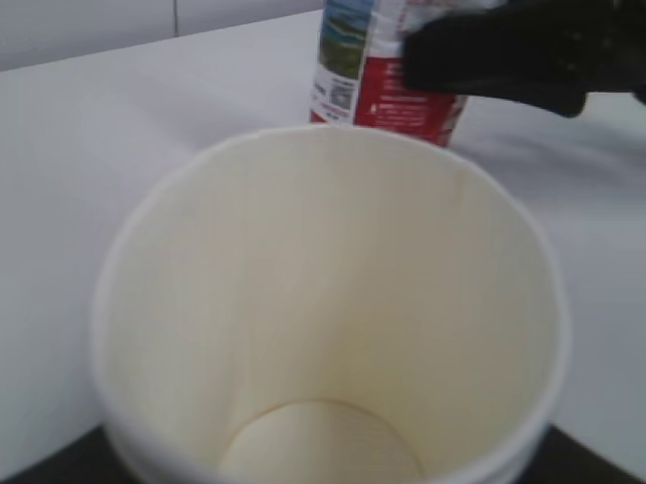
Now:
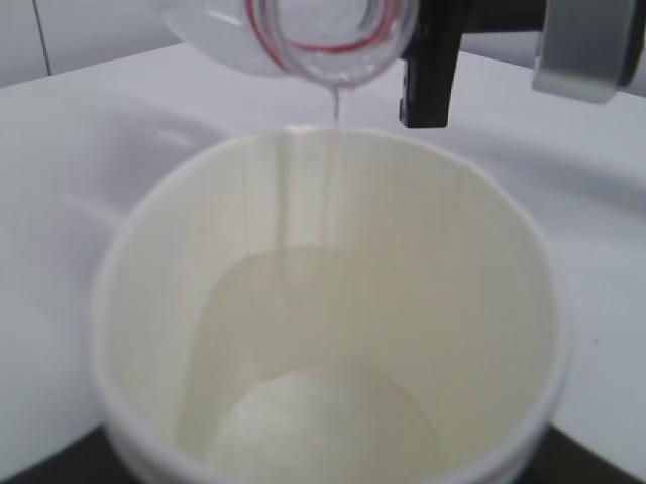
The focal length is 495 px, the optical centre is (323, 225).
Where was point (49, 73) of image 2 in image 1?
[174, 34]
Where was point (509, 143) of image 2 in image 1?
[609, 127]
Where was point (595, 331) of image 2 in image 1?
out of view
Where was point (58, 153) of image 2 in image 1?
[195, 104]
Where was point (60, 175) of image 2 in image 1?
[200, 123]
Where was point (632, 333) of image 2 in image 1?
out of view
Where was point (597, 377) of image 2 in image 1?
out of view
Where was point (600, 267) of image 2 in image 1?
out of view
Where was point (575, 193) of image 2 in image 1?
out of view
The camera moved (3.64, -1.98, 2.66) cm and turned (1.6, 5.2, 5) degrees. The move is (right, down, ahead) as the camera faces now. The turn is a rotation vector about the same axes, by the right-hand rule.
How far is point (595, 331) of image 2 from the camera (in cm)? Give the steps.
Same point in image 1: out of view, so can't triangulate
Depth by eye ≈ 21.6 cm
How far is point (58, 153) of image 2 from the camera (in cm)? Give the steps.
Same point in image 1: (195, 104)
Lens distortion: small
With the camera's turn undone = (195, 104) rotated by (-1.6, -5.2, -5) degrees = (137, 129)
Shift in x = 137 - 58 = 79 px
Pixels from centre = 137 - 323 = -186 px
Depth = (focal length · move right - pixels from centre · move ahead) / shift = (495 · 3.64 - (-186) · 2.66) / 79 = (1801.8 - (-494.76)) / 79 = 2296.56 / 79 = 29.1 cm
